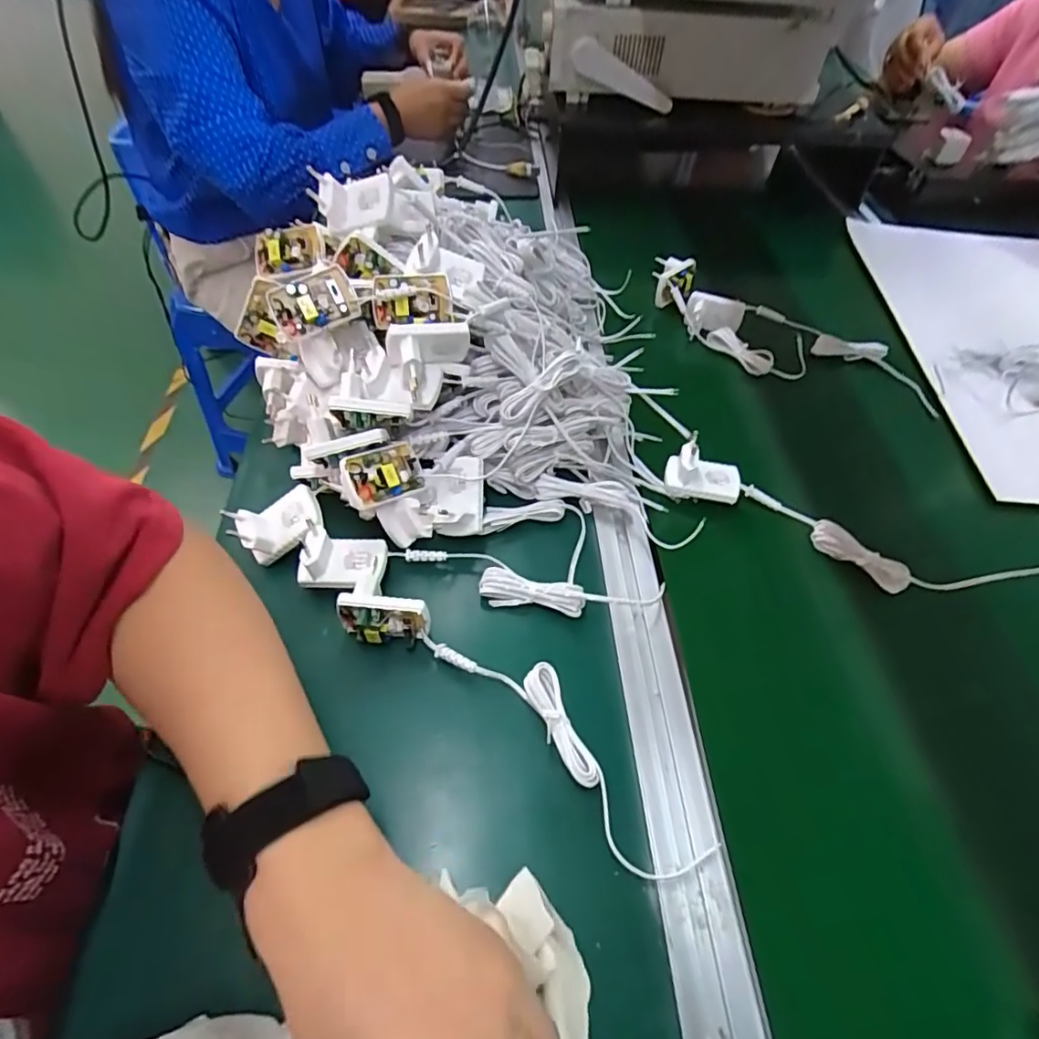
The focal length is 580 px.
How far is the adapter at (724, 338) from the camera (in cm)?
62.5
